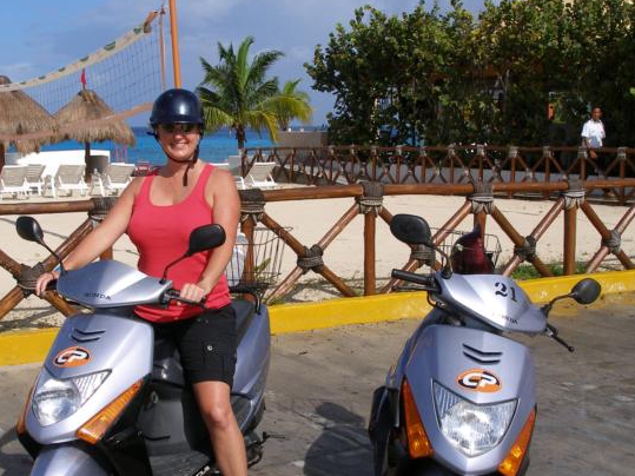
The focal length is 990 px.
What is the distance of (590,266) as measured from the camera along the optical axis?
9.54m

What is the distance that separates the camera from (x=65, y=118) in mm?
25186

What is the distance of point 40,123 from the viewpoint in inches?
928

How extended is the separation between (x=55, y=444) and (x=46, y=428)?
0.07m

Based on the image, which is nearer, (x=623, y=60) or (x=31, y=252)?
(x=31, y=252)

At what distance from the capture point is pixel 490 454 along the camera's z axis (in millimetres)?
3022

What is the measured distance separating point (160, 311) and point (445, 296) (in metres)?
1.01

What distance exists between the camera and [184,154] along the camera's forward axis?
3695 mm

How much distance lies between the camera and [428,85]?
2593 centimetres

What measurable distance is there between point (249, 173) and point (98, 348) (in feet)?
70.6

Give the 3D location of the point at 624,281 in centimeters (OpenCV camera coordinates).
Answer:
(282, 40, 923)

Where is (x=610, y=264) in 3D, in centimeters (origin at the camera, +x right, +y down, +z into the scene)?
(312, 29, 1070)

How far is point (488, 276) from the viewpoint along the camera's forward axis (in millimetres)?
3358

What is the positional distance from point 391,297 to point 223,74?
2980cm

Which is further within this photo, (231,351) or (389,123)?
(389,123)

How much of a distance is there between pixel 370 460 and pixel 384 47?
22.2 m

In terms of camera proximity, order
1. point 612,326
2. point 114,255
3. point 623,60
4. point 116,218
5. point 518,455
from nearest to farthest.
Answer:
1. point 518,455
2. point 116,218
3. point 612,326
4. point 114,255
5. point 623,60

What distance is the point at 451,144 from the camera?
79.1 ft

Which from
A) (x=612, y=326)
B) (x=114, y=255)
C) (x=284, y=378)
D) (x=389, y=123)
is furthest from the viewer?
(x=389, y=123)

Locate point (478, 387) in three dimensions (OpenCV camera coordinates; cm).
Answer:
(51, 47, 312)

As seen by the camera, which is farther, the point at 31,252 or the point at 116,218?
the point at 31,252

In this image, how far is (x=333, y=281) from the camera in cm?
791

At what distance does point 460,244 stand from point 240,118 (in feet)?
110
